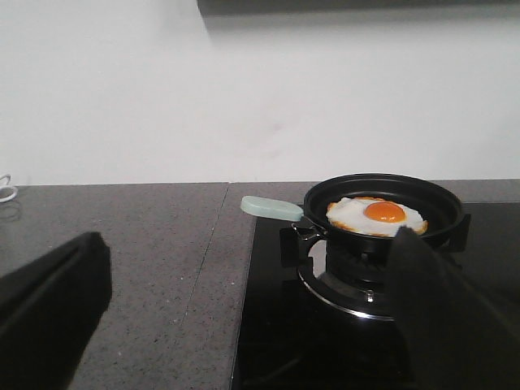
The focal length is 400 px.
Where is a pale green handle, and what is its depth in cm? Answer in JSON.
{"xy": [257, 206], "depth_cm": 38.5}
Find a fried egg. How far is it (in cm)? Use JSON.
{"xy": [369, 215], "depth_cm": 44.2}
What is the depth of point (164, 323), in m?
0.409
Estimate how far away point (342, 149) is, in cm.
70.6
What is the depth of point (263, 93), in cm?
67.2
